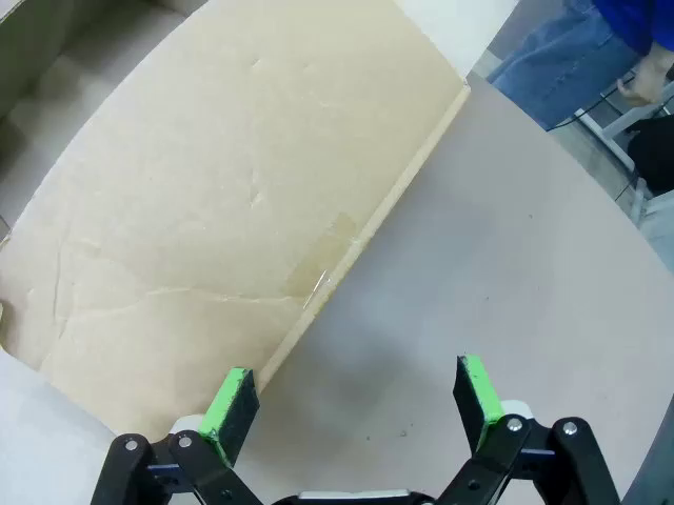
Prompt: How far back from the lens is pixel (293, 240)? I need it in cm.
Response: 15.2

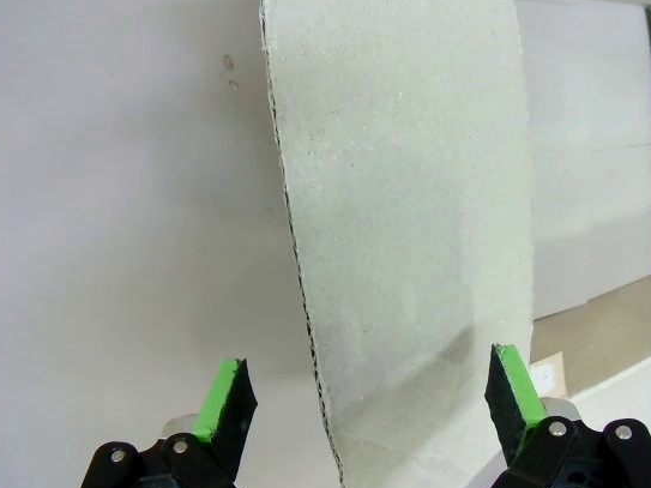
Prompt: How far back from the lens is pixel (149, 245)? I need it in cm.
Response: 25.8

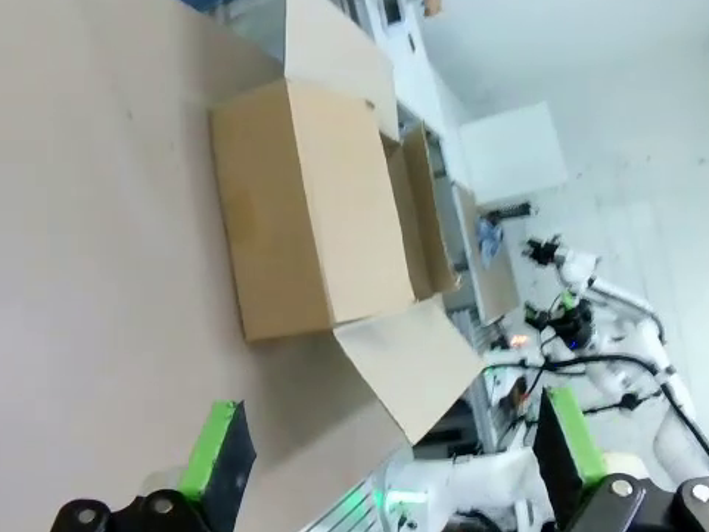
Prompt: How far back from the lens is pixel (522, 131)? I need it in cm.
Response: 231.7

